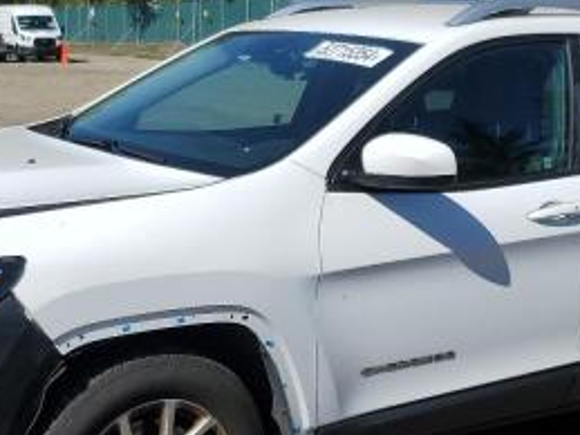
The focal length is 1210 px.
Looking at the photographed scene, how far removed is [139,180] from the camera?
12.2ft

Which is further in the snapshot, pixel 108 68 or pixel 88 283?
pixel 108 68

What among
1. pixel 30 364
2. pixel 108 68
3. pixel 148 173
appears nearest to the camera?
pixel 30 364

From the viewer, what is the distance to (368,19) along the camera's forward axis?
14.8 feet

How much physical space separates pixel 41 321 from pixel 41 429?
1.08ft

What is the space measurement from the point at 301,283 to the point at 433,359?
0.61 metres

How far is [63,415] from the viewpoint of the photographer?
3312 millimetres

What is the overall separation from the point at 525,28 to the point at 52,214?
1.88m

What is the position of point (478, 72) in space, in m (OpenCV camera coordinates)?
(0.64, -0.49, 4.18)

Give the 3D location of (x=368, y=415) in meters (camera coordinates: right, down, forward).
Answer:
(0.25, 0.64, 3.87)

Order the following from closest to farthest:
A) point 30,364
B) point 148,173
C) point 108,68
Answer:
1. point 30,364
2. point 148,173
3. point 108,68

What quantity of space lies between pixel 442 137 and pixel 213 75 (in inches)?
41.8

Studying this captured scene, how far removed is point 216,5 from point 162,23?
6.83m

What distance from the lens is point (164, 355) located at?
3.48m

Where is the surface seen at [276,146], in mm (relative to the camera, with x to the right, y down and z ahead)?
(-43, -222, 3862)

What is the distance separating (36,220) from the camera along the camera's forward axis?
132 inches

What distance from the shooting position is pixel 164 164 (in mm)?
3934

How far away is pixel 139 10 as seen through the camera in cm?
6698

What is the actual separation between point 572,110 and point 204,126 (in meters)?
1.31

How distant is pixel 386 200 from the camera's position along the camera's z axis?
12.6ft

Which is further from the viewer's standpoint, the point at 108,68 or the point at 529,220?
the point at 108,68

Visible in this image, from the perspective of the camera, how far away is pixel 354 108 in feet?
12.8

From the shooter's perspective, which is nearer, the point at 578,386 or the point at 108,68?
the point at 578,386
